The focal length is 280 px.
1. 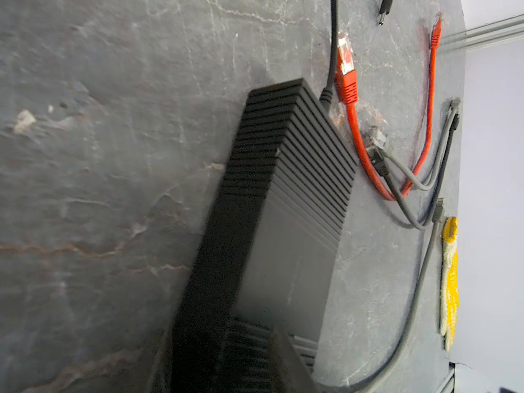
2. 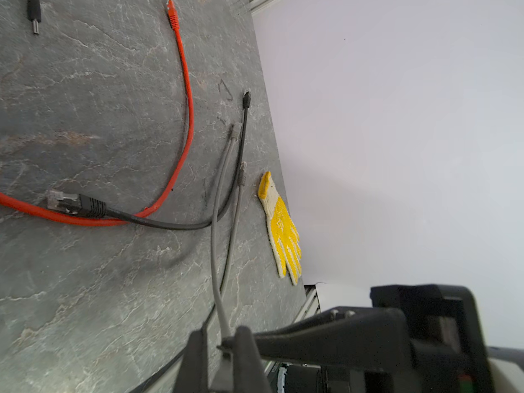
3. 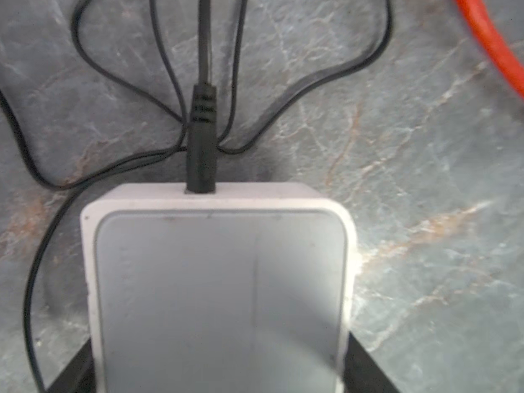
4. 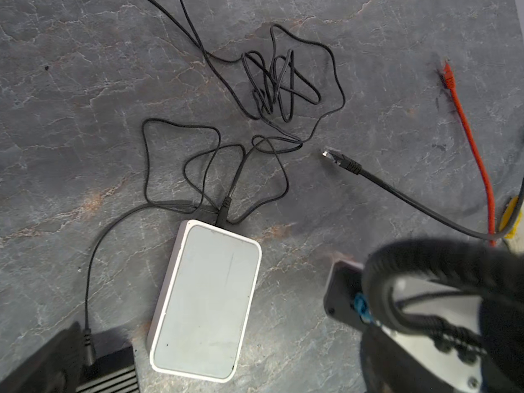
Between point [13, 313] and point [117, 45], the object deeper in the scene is point [117, 45].
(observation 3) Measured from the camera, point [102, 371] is 6.6 centimeters away.
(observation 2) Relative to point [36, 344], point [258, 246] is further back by 32.9 centimeters.
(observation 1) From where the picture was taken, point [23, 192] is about 6.4 centimeters away.
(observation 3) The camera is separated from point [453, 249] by 14.1 centimeters.
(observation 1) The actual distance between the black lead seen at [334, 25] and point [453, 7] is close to 54.7 centimeters.
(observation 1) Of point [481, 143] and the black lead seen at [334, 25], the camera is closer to the black lead seen at [334, 25].
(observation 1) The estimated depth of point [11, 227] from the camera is 6.2 centimeters.
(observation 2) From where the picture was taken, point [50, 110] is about 18.6 centimeters away.
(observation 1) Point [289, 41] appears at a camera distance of 15.7 centimeters.
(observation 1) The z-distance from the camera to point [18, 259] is 6.4 centimeters.
